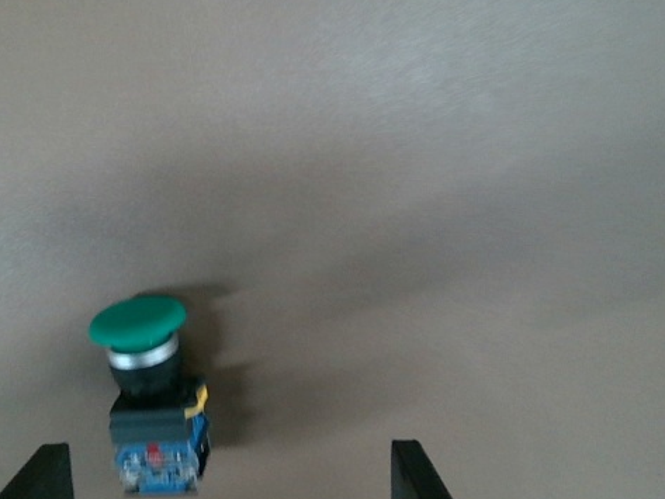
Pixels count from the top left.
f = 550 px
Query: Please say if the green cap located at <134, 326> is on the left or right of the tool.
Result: Left
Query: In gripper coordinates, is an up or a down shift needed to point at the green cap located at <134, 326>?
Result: Up
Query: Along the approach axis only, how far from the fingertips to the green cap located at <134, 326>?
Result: 5.7 cm
